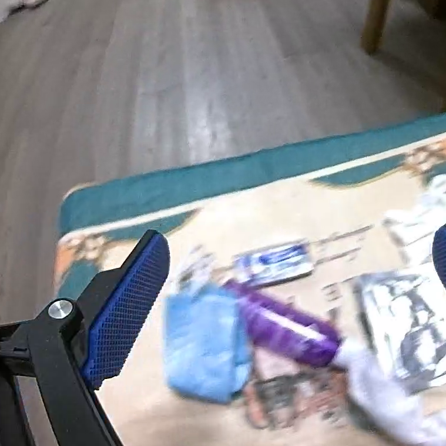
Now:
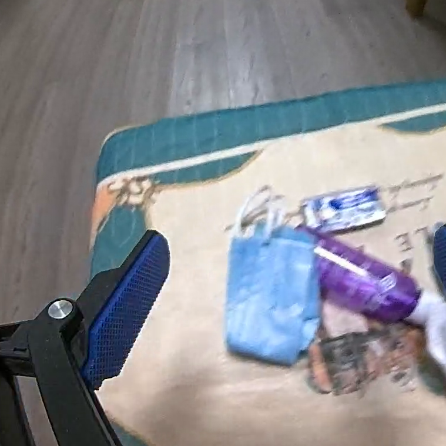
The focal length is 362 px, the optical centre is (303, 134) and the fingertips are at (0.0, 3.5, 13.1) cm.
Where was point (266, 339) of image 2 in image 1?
[201, 381]
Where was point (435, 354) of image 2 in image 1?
[357, 396]
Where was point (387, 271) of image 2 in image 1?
[310, 321]
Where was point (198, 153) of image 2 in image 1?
[144, 211]
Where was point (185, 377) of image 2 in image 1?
[139, 413]
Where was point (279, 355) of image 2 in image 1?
[214, 396]
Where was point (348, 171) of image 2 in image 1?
[278, 227]
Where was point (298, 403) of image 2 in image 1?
[236, 437]
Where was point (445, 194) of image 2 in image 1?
[372, 244]
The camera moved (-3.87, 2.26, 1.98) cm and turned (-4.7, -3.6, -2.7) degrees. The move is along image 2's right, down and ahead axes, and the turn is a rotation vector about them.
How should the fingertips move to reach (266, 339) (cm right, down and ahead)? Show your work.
Same point in image 1: (201, 381)
Lens distortion: too large to triangulate
Depth by eye ~ 17.7 cm
Right of the camera ~ -2.1 cm
Down from the camera ~ 11.4 cm
From the fingertips = (right, down, depth) - fingertips = (-2.1, 11.4, 17.7) - (0.0, 3.5, 13.1) = (-2.1, 7.9, 4.6) cm
Between the fingers? no
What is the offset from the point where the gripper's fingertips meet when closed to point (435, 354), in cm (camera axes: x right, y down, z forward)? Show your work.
Same point in image 1: (357, 396)
Lens distortion: too large to triangulate
Depth by eye ~ 17.0 cm
Right of the camera ~ 7.5 cm
Down from the camera ~ 12.7 cm
From the fingertips = (right, down, depth) - fingertips = (7.5, 12.7, 17.0) - (0.0, 3.5, 13.1) = (7.5, 9.2, 3.9) cm
Between the fingers? no
